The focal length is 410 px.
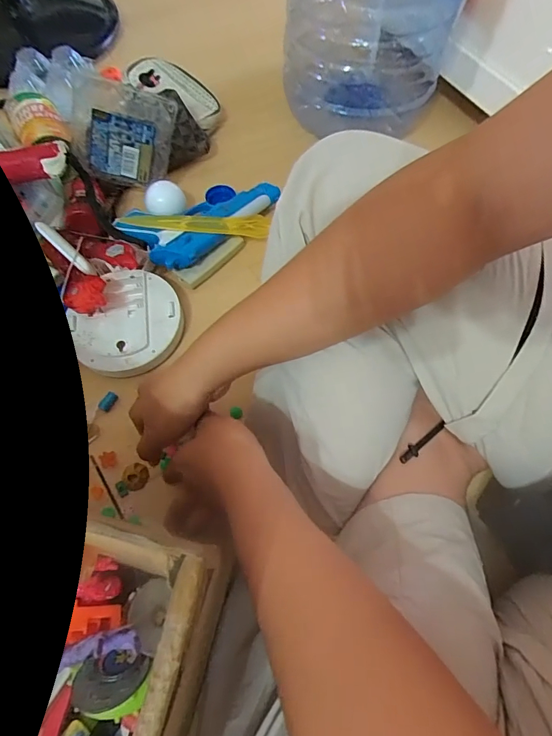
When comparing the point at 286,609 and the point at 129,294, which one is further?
the point at 129,294

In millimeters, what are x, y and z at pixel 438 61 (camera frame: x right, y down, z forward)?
(235, -444, 598)

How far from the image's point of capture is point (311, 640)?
0.184 meters

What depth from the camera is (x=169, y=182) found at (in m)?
0.567

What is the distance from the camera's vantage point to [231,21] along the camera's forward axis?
2.820 feet

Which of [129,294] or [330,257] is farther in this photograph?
[129,294]

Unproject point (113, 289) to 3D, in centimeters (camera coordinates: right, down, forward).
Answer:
(-20.0, -9.7, 50.7)

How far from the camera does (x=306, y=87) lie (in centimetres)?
61.6

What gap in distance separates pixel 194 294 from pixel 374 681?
1.493 ft

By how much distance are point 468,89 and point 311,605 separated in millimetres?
768

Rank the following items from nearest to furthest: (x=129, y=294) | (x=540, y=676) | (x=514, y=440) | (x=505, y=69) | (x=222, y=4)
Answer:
(x=540, y=676) → (x=514, y=440) → (x=129, y=294) → (x=505, y=69) → (x=222, y=4)

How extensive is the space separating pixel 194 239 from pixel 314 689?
470 millimetres

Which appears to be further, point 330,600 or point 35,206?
point 35,206

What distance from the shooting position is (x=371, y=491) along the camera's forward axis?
1.129ft

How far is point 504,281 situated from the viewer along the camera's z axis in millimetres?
311

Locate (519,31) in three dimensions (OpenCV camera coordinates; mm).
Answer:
(345, -477, 585)

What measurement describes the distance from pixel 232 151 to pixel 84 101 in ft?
0.753

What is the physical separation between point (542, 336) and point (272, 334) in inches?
7.84

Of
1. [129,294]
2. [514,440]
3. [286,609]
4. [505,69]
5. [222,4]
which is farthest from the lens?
[222,4]

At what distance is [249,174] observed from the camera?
2.180ft

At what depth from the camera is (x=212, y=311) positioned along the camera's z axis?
1.774 feet

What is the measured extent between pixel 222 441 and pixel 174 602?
160 mm

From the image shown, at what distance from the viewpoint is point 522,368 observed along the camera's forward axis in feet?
1.010
